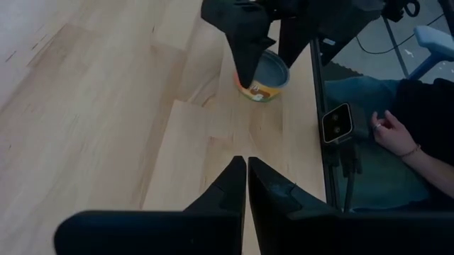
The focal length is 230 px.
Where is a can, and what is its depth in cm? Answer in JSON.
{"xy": [272, 76], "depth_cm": 29.5}
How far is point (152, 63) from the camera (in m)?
0.277
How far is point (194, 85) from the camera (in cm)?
28.4
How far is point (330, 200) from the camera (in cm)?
27.5
